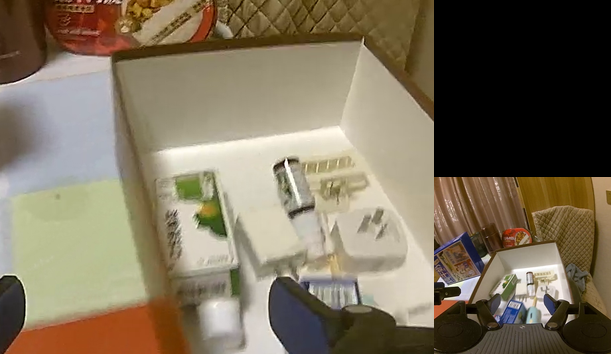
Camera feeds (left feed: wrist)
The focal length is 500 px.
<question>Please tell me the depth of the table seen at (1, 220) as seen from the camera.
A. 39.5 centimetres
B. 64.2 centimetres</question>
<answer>A</answer>
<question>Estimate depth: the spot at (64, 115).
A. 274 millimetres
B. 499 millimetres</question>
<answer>B</answer>
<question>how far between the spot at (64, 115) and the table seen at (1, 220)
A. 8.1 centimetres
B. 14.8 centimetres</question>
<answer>B</answer>
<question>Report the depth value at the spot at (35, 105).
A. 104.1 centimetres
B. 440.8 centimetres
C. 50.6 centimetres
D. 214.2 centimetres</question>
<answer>C</answer>
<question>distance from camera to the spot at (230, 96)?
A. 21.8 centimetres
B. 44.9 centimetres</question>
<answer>B</answer>
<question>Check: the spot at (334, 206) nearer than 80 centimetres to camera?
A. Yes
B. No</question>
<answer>A</answer>
